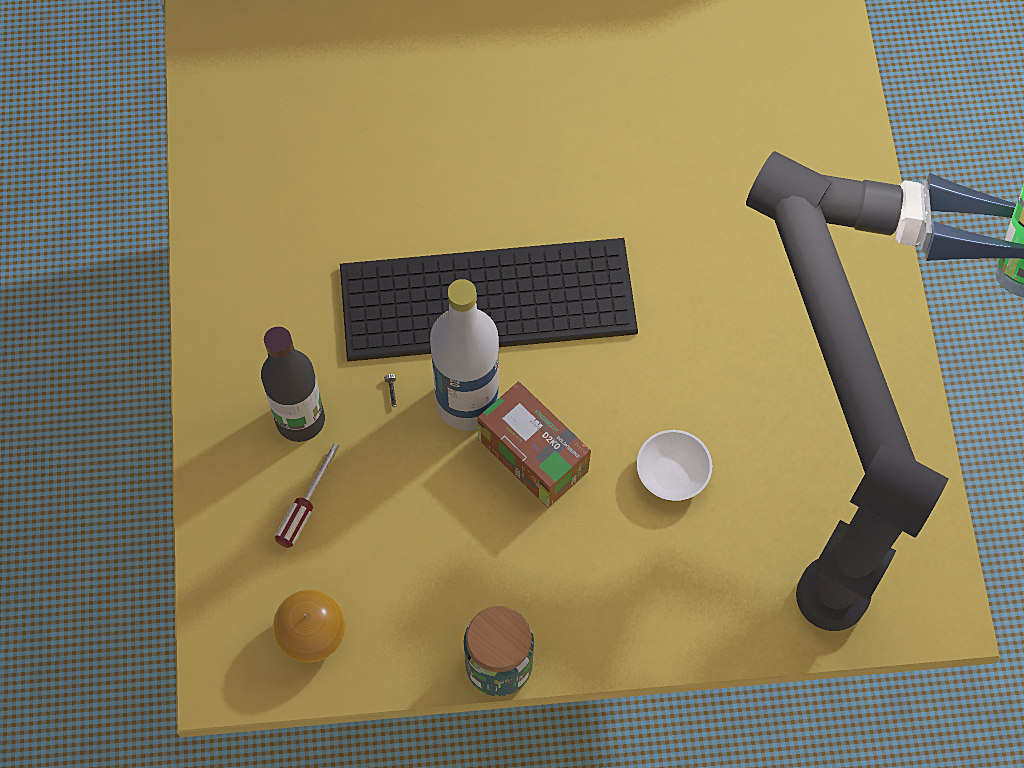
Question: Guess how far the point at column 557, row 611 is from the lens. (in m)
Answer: around 2.02 meters

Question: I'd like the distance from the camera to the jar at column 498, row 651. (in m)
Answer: around 1.87 meters

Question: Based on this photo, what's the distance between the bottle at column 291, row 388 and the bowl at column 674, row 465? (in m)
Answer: around 0.47 meters

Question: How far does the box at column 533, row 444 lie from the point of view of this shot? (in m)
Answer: around 2.02 meters

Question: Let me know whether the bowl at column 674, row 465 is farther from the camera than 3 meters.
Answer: no

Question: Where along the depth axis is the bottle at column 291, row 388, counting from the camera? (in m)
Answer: around 1.96 meters

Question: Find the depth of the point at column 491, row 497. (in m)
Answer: around 2.07 meters

